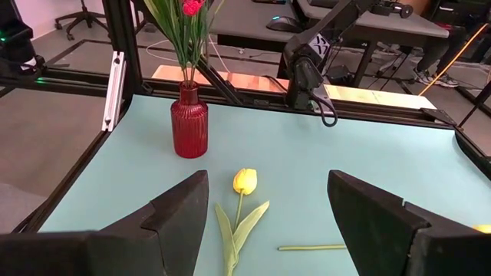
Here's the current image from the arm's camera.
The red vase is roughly 2.1in across.
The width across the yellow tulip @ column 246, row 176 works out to 1.4in.
